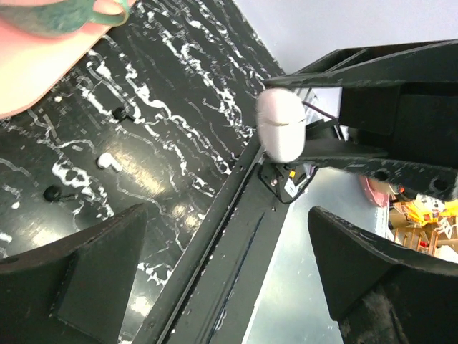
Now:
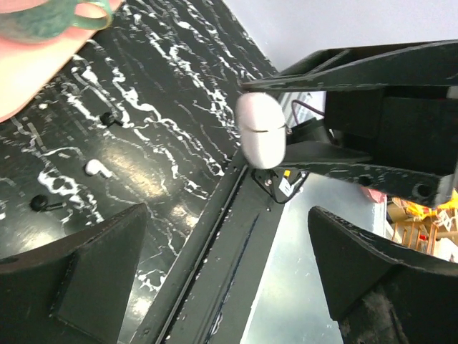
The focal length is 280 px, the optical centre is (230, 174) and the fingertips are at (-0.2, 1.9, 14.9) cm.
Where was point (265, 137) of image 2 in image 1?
[285, 130]
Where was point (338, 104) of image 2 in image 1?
[355, 103]
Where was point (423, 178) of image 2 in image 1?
[440, 173]
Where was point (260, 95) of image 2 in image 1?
[281, 91]
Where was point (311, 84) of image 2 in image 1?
[331, 80]
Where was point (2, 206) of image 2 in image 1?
[17, 195]
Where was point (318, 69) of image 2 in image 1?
[337, 67]
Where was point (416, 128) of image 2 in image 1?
[434, 125]
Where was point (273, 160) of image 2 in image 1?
[291, 153]
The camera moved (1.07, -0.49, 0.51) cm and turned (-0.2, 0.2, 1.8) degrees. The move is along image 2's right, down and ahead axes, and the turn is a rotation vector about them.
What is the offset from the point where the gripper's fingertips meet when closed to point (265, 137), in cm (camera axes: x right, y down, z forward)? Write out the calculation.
Match in image 1: (285, 130)
Lens distortion: small
Corrected for the turn = (285, 130) rotated by (0.2, -0.2, -1.8) degrees = (283, 127)
Disparity in x = 283 - 265 = 18 px
Pixels from centre = 283 - 230 = 53 px
Depth = (focal length × move right - pixels from centre × move ahead) / disparity = (280 × 1.07 - 53 × 0.51) / 18 = (299.6 - 27.03) / 18 = 272.57 / 18 = 15.1 cm
Right of the camera = (x - centre x) × depth / focal length = (265 - 230) × 15.1 / 280 = 1.9 cm
Down from the camera = (y - centre y) × depth / focal length = (137 - 174) × 15.1 / 280 = -2.0 cm
From the fingertips = (right, down, depth) - fingertips = (1.9, -2.0, 15.1) - (-0.2, 1.9, 14.9) = (2.1, -3.9, 0.2) cm
If I closed now, would that point be between the fingertips? no
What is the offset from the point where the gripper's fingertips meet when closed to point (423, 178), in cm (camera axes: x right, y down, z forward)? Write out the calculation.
Match in image 1: (440, 173)
Lens distortion: small, but there's too little parallax to triangulate reliably
Depth ≈ 16.3 cm
Right of the camera ≈ 11.4 cm
Down from the camera ≈ 0.2 cm
From the fingertips = (right, down, depth) - fingertips = (11.4, 0.2, 16.3) - (-0.2, 1.9, 14.9) = (11.6, -1.7, 1.4) cm
If I closed now, would that point be between the fingertips? no
